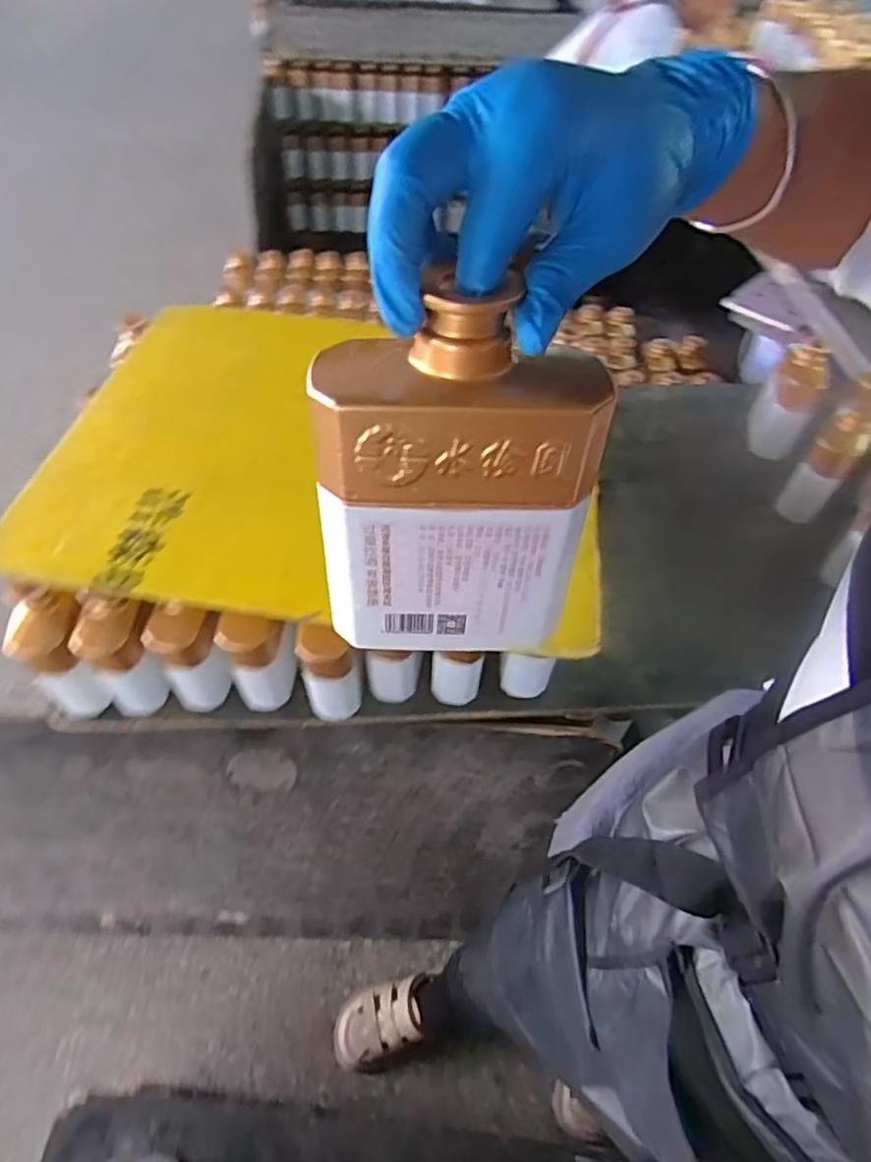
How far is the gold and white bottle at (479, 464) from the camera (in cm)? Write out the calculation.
Opposite edges: (450, 273), (450, 651)
Actual size ~ 15.7 cm
Size in pixels = 651 - 273 = 378 px
Focal length ~ 650 px
Distance from the camera = focal length * actual size / size in pixels = 650 * 15.7 / 378 = 27.0 cm
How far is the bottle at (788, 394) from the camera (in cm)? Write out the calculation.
Opposite edges: (820, 346), (756, 457)
Actual size ~ 19.0 cm
Size in pixels = sqrt((820 - 756)**2 + (457 - 346)**2) = 128 px
Distance from the camera = focal length * actual size / size in pixels = 650 * 19.0 / 128 = 96.5 cm
